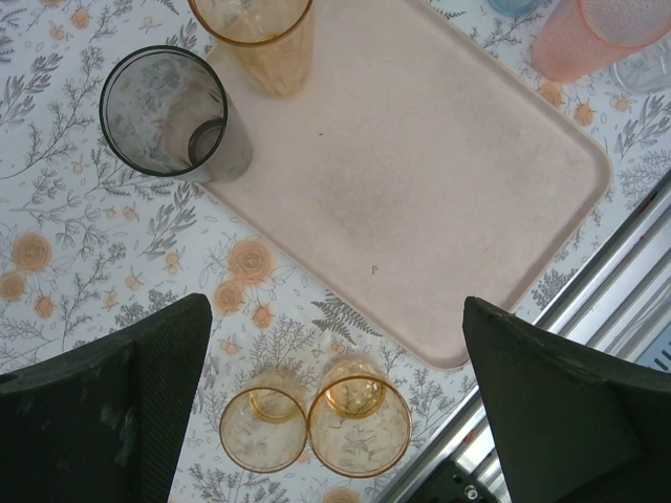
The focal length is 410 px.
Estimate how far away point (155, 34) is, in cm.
39.9
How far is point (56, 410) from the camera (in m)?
0.068
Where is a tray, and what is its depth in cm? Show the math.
Location: (417, 178)
Endpoints: (297, 261), (473, 42)
Size in the image = √((473 - 297)² + (261 - 42)²) = 281 px
Actual size ≈ 27.3 cm
Depth = focal length × actual size / size in the image = 410 × 27.3 / 281 = 39.8 cm
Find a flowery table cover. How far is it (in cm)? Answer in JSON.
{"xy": [106, 243], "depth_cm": 40.8}
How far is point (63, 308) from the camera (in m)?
0.411
